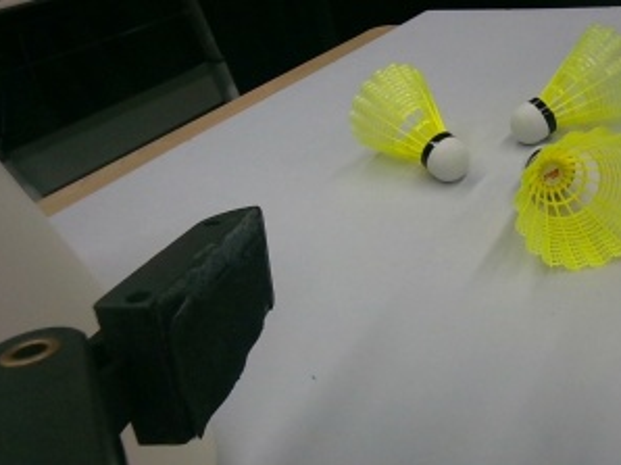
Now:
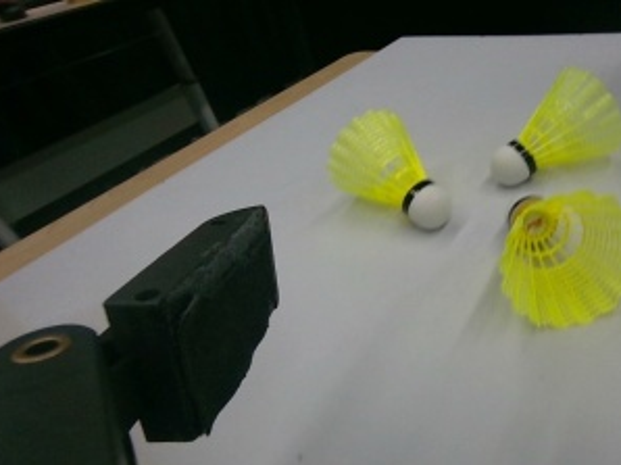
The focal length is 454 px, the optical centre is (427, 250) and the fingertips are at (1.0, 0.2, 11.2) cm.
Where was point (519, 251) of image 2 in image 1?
[535, 199]
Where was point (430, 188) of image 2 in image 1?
[449, 140]
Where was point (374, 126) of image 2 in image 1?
[396, 79]
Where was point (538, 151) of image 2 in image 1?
[559, 108]
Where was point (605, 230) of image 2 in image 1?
out of view
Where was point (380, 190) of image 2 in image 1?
[400, 142]
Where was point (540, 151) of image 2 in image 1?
[561, 108]
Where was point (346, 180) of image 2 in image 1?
[368, 132]
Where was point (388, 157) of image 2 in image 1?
[409, 109]
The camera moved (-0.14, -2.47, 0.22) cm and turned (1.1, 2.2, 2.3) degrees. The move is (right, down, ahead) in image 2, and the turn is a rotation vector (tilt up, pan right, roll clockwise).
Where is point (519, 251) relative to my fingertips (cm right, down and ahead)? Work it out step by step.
In image 1: (535, 199)
Lens distortion: small
Corrected for the turn = (535, 199) rotated by (-1.1, -2.2, -2.3) degrees = (515, 204)
Parallax in y = 204 − 251 = -47 px
Pixels from centre = 204 − 250 = -46 px
Depth = (focal length × move down − pixels from centre × move ahead) / parallax = (454 × (-2.47) − (-46) × 0.22) / (-47) = (-1121.38 − (-10.12)) / (-47) = -1111.26 / (-47) = 23.6 cm
Right of the camera = (x − centre x) × depth / focal length = (519 − 427) × 23.6 / 454 = 4.8 cm
Down from the camera = (y − centre y) × depth / focal length = (251 − 250) × 23.6 / 454 = 0.1 cm
From the fingertips = (right, down, depth) − fingertips = (4.8, 0.1, 23.6) − (1.0, 0.2, 11.2) = (3.8, -0.1, 12.4) cm
Would closing now pinch that exact spot? no
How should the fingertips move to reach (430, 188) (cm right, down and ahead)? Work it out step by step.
In image 1: (449, 140)
Lens distortion: small
Corrected for the turn = (449, 140) rotated by (-1.1, -2.2, -2.3) degrees = (427, 149)
Parallax in y = 149 − 188 = -39 px
Pixels from centre = 149 − 250 = -101 px
Depth = (focal length × move down − pixels from centre × move ahead) / parallax = (454 × (-2.47) − (-101) × 0.22) / (-39) = (-1121.38 − (-22.22)) / (-39) = -1099.16 / (-39) = 28.2 cm
Right of the camera = (x − centre x) × depth / focal length = (430 − 427) × 28.2 / 454 = 0.2 cm
Down from the camera = (y − centre y) × depth / focal length = (188 − 250) × 28.2 / 454 = -3.9 cm
From the fingertips = (right, down, depth) − fingertips = (0.2, -3.9, 28.2) − (1.0, 0.2, 11.2) = (-0.8, -4.1, 17.0) cm
Would closing now pinch that exact spot? no
